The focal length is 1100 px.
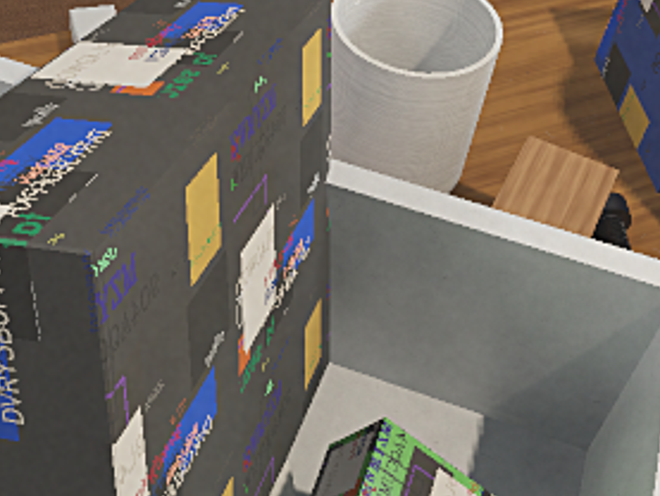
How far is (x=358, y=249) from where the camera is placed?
46.2cm

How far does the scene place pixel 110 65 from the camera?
33.5 cm

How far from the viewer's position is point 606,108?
0.68m

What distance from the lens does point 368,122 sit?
0.56 meters

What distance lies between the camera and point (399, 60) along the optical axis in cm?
62.8
